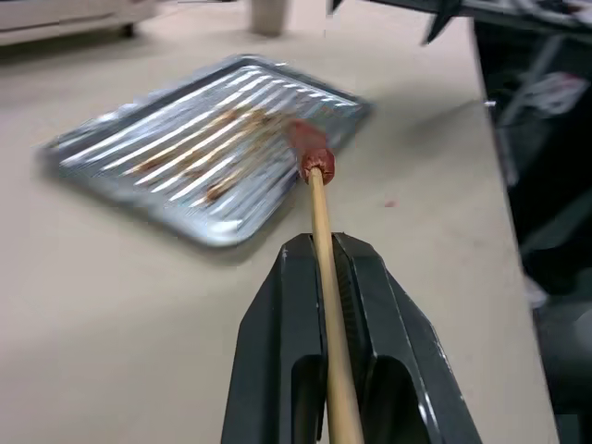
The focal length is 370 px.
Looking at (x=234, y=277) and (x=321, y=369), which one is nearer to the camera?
(x=321, y=369)

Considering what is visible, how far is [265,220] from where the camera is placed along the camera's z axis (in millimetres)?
191

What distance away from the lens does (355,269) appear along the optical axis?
0.075m

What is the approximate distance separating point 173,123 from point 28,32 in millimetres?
173

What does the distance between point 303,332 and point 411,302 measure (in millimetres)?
22

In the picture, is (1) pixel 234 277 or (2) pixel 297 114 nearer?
(1) pixel 234 277

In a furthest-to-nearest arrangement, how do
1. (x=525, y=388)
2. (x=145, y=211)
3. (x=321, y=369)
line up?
(x=145, y=211)
(x=525, y=388)
(x=321, y=369)

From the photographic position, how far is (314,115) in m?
0.297

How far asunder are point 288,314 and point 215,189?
0.155 metres

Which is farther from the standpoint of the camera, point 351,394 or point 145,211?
point 145,211

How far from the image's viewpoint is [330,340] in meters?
0.069

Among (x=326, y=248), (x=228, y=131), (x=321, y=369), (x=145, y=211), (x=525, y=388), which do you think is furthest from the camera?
(x=228, y=131)

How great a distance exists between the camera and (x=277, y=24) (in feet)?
1.529

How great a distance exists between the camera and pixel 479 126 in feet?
1.092

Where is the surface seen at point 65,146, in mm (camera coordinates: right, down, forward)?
(-136, -45, 214)

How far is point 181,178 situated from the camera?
0.700ft

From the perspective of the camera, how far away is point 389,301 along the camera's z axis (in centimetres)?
6.9

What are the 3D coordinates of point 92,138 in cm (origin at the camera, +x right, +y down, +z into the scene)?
(-12.6, -5.3, 22.5)

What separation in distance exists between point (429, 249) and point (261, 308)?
0.159 m

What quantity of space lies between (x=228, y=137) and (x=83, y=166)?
9.3cm

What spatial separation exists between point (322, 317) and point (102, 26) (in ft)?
1.319

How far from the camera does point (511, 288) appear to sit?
19.0 centimetres

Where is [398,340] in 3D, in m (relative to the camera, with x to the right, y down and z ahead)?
(0.017, 0.020, 0.062)
